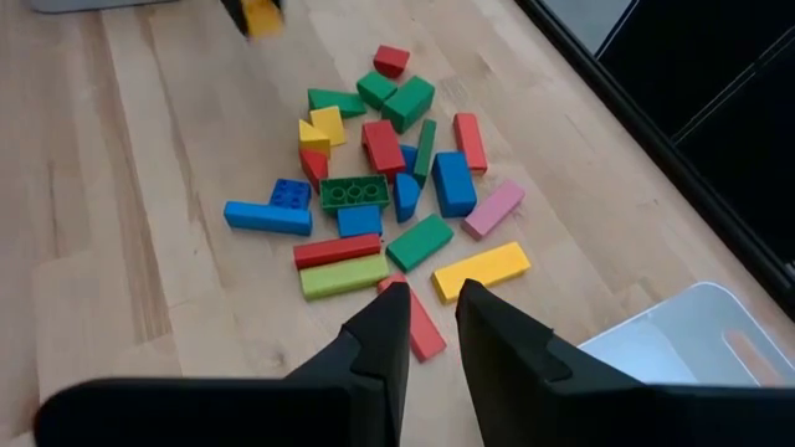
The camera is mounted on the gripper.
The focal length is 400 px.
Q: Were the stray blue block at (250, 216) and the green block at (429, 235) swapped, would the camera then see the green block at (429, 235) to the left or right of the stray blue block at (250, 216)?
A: Left.
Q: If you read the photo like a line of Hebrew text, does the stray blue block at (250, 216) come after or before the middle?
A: After.
